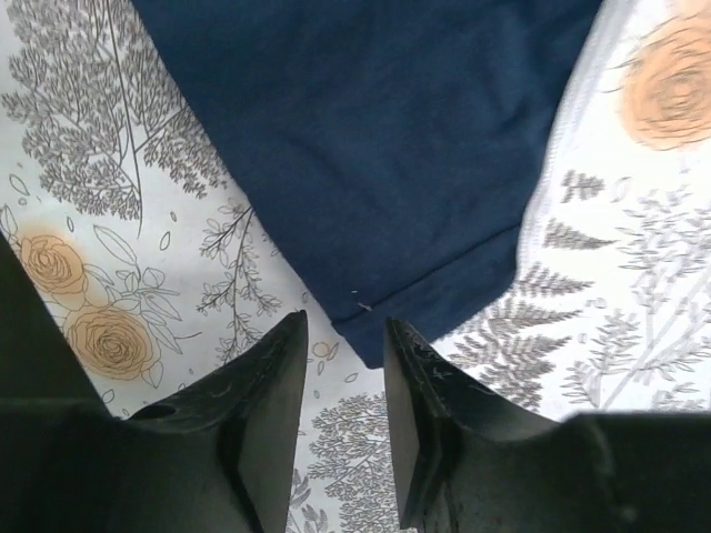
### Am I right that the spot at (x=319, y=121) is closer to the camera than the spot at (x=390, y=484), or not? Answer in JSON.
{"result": true}

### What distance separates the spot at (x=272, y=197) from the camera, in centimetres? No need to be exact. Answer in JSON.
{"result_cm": 17}

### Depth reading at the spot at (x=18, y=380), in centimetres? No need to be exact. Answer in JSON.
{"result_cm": 18}

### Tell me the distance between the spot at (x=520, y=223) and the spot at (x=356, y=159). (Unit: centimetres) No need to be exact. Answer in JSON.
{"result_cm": 6}

